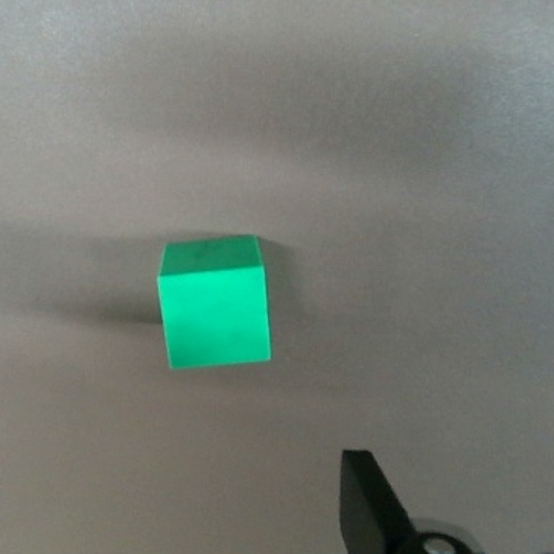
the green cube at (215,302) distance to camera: 19.0 centimetres
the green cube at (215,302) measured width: 3.4 centimetres
